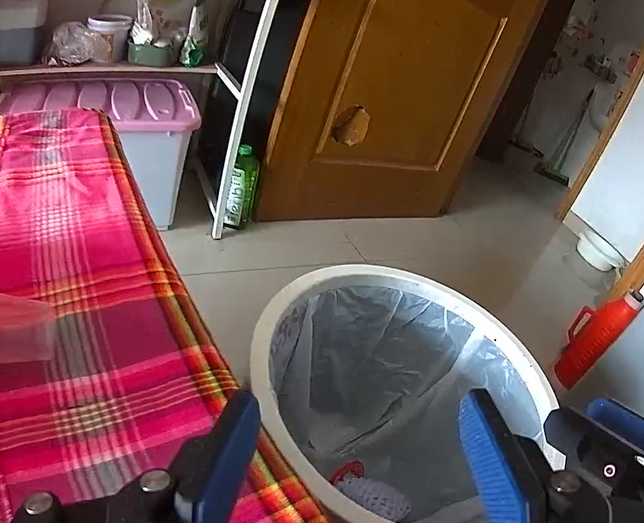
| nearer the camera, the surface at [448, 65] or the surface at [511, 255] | the surface at [448, 65] |
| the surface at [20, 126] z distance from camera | 30.8 cm |
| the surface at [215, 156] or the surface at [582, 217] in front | the surface at [215, 156] |
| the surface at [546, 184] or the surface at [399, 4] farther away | the surface at [546, 184] |
